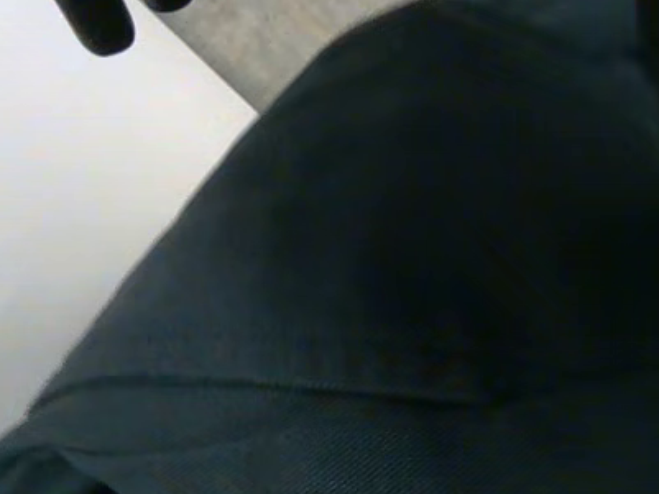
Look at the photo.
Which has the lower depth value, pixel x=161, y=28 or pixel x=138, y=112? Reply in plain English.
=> Checking pixel x=161, y=28 against pixel x=138, y=112, the one with less depth is pixel x=138, y=112.
